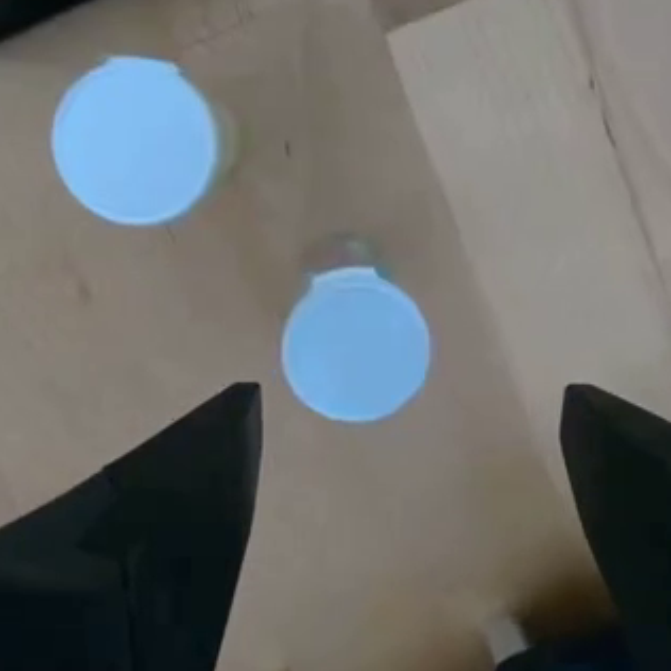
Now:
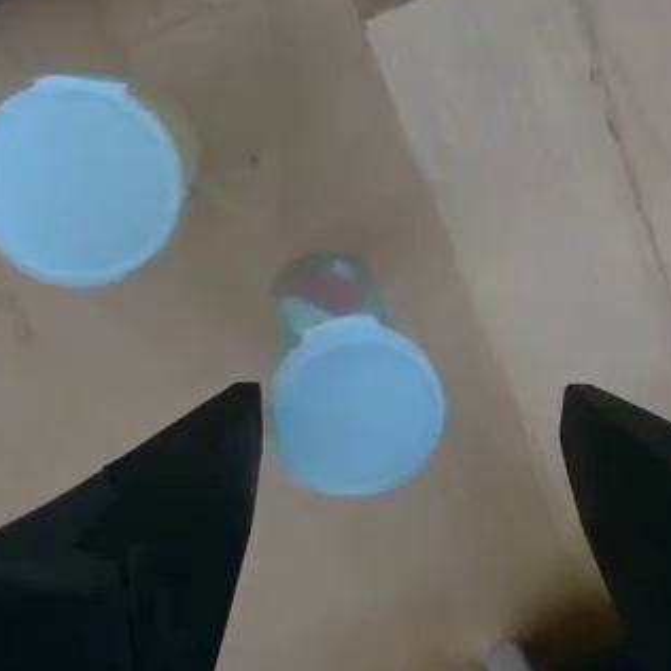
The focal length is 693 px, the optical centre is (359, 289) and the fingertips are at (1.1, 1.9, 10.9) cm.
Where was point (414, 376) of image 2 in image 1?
[407, 321]
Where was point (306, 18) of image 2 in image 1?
[335, 29]
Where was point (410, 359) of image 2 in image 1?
[405, 307]
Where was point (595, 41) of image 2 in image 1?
[592, 52]
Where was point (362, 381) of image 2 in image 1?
[361, 324]
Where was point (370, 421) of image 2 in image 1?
[367, 357]
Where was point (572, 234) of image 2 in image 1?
[571, 231]
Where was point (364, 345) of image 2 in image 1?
[364, 290]
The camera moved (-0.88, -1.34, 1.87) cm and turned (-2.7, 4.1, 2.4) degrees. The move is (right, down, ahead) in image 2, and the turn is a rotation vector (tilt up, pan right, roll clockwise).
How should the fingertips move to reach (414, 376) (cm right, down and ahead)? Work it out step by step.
Same point in image 1: (407, 321)
Lens distortion: small
Without the rotation = (407, 321) rotated by (2.7, -4.1, -2.4) degrees = (358, 287)
Disparity in y = 287 − 376 = -89 px
Pixels from centre = 287 − 289 = -2 px
Depth = (focal length × move down − pixels from centre × move ahead) ÷ disparity = (693 × (-1.34) − (-2) × 1.87) ÷ (-89) = (-928.62 − (-3.74)) ÷ (-89) = -924.88 ÷ (-89) = 10.4 cm
Right of the camera = (x − centre x) × depth ÷ focal length = (414 − 359) × 10.4 ÷ 693 = 0.8 cm
Down from the camera = (y − centre y) × depth ÷ focal length = (376 − 289) × 10.4 ÷ 693 = 1.3 cm
Offset = (right, down, depth) − fingertips = (0.8, 1.3, 10.4) − (1.1, 1.9, 10.9) = (-0.3, -0.6, -0.5) cm
Is that point where the fingertips would close? yes
